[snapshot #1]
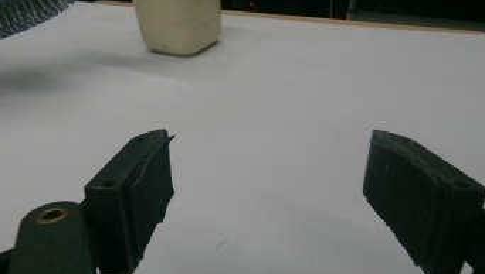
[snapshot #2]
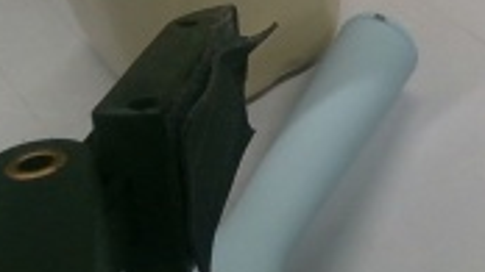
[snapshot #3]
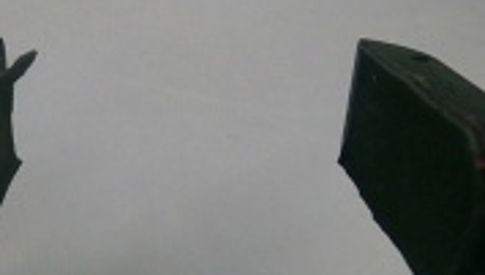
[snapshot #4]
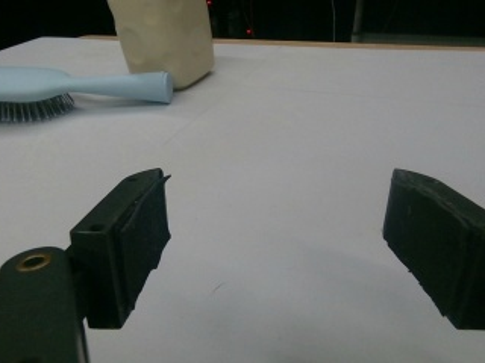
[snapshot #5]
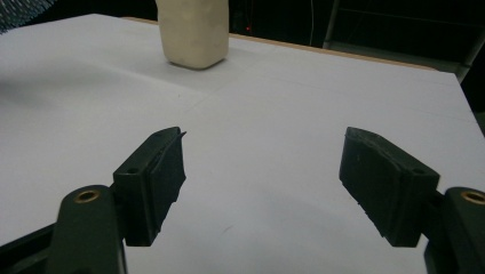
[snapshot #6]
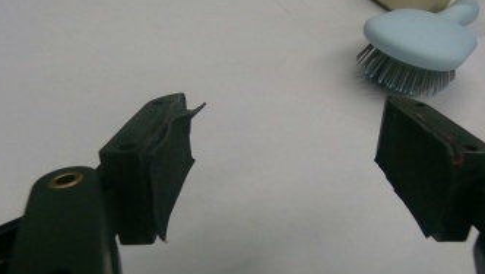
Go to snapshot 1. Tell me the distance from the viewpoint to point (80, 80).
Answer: Depth: 12.8 inches.
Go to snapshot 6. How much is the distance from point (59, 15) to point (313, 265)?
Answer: It comes to 10.1 inches.
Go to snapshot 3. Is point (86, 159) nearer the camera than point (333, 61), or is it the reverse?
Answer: That's point (86, 159).
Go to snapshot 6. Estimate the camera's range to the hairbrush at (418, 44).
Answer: 7.6 inches.
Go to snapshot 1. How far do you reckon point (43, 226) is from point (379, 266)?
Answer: Straight line: 5.4 inches.
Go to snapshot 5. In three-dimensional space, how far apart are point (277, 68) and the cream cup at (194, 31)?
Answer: Roughly 5.2 inches.
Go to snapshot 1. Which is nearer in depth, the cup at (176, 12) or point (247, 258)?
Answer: It looks like point (247, 258) is nearer.
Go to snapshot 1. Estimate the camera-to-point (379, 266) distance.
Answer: Estimated at 5.6 inches.
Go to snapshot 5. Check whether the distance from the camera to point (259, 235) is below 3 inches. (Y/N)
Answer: N
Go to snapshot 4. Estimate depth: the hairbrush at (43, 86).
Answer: 12.4 inches or so.
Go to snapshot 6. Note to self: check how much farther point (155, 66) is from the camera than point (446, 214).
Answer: Roughly 5.7 inches.
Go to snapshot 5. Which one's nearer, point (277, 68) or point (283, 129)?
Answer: Point (283, 129) is in front.
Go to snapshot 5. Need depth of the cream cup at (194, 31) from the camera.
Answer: Maybe 12.5 inches.
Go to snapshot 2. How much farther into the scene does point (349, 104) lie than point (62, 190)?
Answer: That's about 4.3 inches.
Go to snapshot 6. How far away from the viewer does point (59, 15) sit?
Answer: Depth: 10.0 inches.
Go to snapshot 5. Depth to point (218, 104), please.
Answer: Around 11.0 inches.
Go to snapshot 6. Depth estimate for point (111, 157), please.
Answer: About 3.0 inches.
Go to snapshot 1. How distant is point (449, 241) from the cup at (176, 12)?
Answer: Best guess: 12.6 inches.
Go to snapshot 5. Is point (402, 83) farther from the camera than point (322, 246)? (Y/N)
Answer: Y
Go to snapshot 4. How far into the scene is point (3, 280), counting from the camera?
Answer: Its depth is about 2.3 inches.
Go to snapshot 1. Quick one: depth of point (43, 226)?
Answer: Point (43, 226) sits about 2.4 inches away.
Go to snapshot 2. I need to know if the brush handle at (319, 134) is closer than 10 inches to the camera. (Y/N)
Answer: Y
